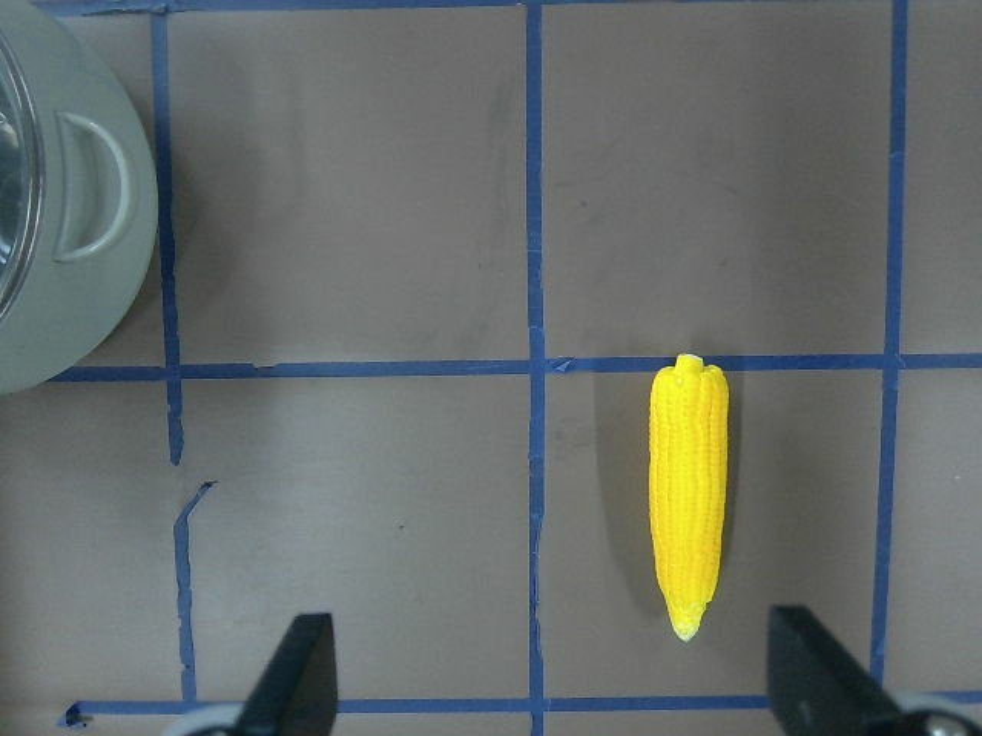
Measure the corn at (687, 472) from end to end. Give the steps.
Real span ≈ 18.7 cm
Edges: (683, 640), (690, 355)
Span in the image = √((690 - 683)² + (640 - 355)²) = 285 px
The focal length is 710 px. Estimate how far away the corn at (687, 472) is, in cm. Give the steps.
Depth = focal length × real span / span in the image = 710 × 18.7 / 285 = 46.6 cm
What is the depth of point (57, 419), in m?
0.482
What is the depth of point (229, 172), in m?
0.465
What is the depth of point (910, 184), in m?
0.462
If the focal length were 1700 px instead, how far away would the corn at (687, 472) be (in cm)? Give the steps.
Depth = focal length × real span / span in the image = 1700 × 18.7 / 285 = 111.5 cm
